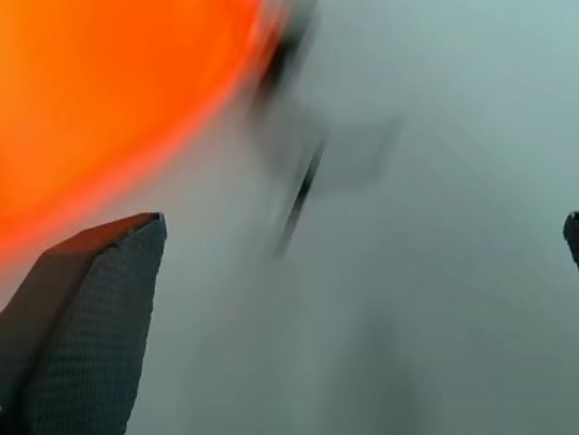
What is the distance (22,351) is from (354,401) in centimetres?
7.1

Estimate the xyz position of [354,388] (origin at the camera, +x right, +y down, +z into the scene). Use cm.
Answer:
(1.3, 3.4, 11.7)

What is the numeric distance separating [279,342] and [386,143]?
0.066m

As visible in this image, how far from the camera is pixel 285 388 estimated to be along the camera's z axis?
115 millimetres

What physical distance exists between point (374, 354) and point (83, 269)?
70mm

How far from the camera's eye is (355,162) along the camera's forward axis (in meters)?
0.153

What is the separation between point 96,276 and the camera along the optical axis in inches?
2.91

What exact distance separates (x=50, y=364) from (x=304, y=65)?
132 millimetres

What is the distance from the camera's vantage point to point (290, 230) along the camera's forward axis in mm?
138

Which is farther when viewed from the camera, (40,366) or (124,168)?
(124,168)

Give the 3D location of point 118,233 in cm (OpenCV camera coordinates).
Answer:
(-2.4, 0.2, 8.5)

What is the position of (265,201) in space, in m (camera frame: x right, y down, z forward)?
(-0.006, -0.004, 0.143)

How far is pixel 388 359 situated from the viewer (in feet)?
0.400

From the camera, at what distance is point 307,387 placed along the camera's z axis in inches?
4.56

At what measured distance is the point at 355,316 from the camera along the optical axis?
0.127m

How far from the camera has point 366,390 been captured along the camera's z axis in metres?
0.117

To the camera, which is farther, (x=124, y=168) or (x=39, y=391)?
(x=124, y=168)

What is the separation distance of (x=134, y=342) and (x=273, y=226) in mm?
56

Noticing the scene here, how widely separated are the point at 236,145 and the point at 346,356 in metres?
0.064

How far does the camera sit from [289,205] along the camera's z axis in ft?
0.467
